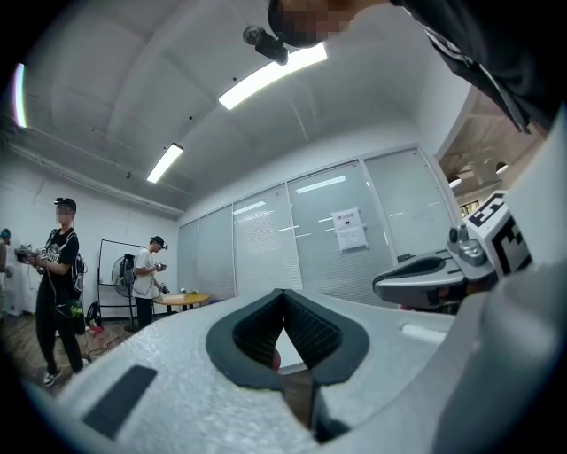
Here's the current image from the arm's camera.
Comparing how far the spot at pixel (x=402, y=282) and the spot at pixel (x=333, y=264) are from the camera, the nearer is the spot at pixel (x=402, y=282).
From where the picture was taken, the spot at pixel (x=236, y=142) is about 8 ft away.
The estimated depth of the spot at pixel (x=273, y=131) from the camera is 8 ft.
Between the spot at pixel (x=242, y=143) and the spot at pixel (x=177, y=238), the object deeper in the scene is the spot at pixel (x=177, y=238).
